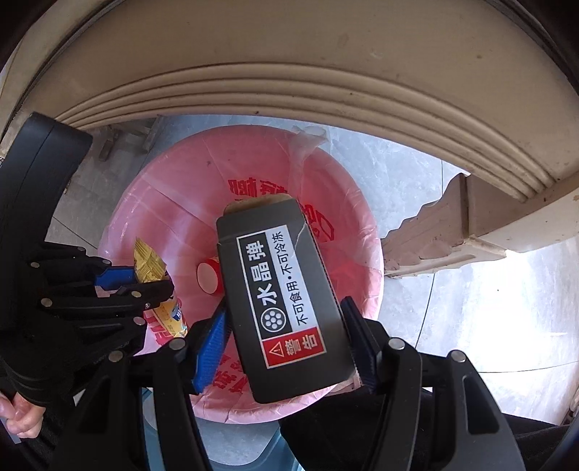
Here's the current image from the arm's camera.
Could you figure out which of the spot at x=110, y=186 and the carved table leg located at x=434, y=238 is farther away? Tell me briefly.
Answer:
The spot at x=110, y=186, by depth.
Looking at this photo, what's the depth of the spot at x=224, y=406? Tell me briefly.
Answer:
13.8 centimeters.
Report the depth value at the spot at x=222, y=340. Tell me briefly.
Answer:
Maybe 9.4 centimeters.
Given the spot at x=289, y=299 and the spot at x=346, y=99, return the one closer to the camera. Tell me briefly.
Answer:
Pretty sure it's the spot at x=346, y=99.
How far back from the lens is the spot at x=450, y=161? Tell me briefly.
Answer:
7.6 centimeters, roughly.
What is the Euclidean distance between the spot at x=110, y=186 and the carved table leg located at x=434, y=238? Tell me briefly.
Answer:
~79.2 centimeters
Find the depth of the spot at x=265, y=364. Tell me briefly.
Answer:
8.7 centimeters from the camera.
